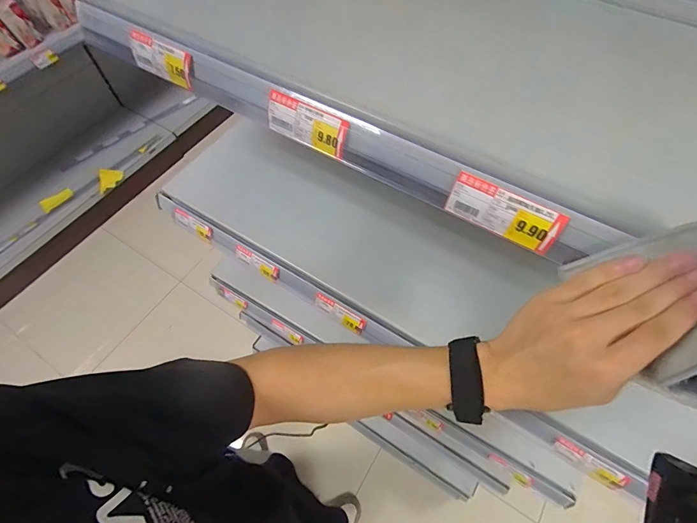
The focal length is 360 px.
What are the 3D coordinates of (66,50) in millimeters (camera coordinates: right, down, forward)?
(-1207, -900, 1542)

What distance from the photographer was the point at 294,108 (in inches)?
13.68

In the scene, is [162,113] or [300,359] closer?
[300,359]

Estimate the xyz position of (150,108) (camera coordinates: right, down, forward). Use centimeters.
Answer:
(-115.2, -89.0, 210.2)

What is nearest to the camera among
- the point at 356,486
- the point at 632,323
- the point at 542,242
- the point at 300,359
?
the point at 632,323

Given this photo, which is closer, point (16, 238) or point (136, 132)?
point (16, 238)

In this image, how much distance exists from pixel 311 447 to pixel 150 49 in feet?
4.711

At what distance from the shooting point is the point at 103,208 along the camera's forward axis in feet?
6.667

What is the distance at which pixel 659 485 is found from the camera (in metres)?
0.332

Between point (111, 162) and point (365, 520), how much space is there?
2.426 metres

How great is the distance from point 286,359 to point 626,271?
0.969ft

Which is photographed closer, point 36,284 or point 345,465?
point 345,465

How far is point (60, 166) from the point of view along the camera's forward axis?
210.1 centimetres

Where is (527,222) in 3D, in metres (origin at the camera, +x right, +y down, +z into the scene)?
(0.144, -0.031, 0.290)

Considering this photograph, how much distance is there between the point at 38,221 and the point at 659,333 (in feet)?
8.242

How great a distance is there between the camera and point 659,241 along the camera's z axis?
249 mm

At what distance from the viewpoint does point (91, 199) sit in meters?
1.968

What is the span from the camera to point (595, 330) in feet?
0.859

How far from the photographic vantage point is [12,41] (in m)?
1.356

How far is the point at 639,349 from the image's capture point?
0.807ft

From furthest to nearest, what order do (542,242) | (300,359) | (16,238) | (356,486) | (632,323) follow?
(16,238), (356,486), (300,359), (542,242), (632,323)

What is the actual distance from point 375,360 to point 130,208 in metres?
2.233

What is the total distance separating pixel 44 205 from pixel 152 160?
57.9cm
